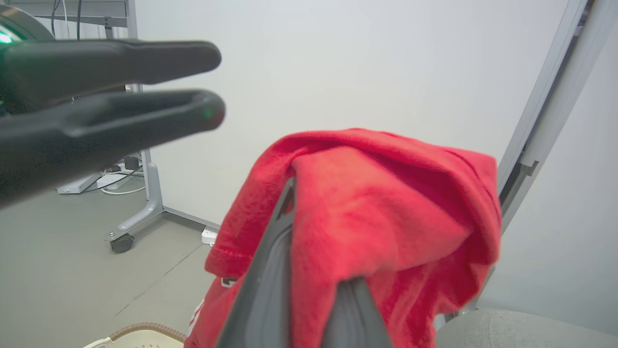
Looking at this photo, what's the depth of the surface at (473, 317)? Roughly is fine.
approx. 0.34 meters
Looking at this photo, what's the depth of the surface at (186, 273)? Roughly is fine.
approx. 0.71 meters
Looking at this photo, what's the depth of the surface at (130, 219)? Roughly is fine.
approx. 0.78 meters
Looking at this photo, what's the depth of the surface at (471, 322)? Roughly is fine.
approx. 0.33 meters
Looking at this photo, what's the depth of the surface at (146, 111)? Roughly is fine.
approx. 0.09 meters
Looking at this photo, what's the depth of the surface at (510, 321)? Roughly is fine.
approx. 0.31 meters
